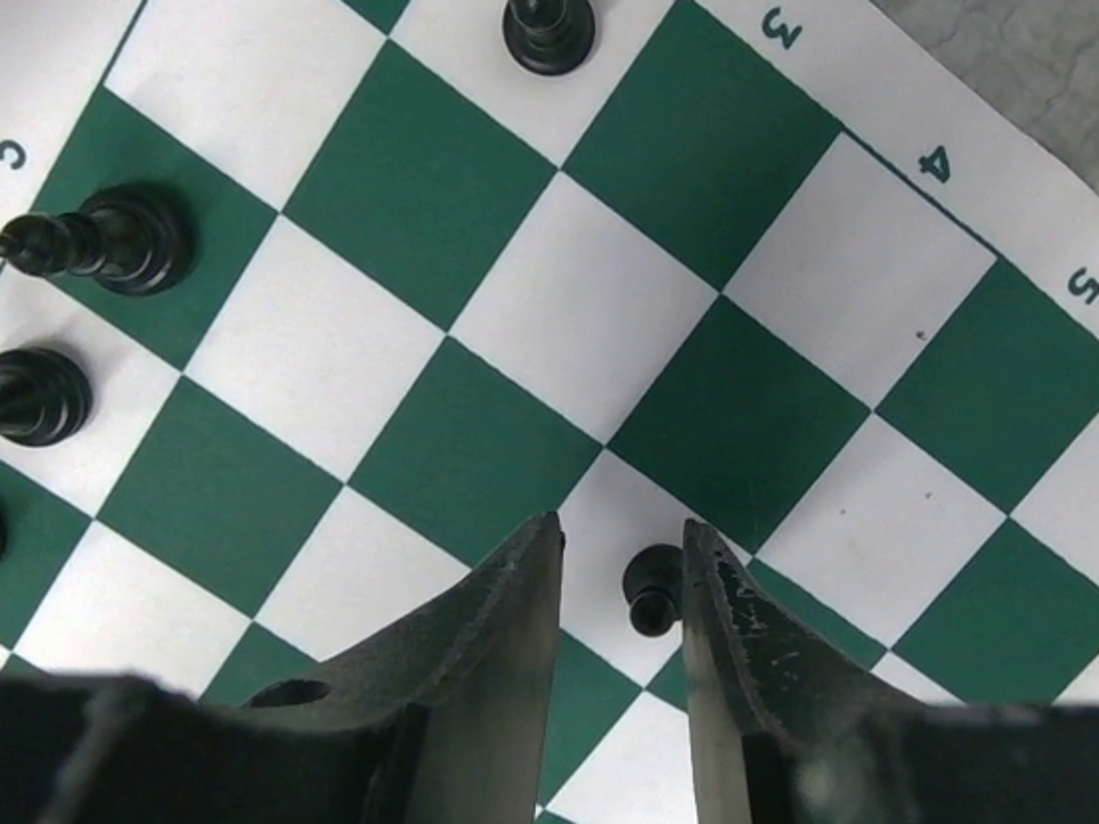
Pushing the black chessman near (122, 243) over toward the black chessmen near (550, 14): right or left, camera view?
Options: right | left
right
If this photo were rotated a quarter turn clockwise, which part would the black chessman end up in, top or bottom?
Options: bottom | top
top
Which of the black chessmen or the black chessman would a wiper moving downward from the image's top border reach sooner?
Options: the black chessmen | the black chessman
the black chessmen
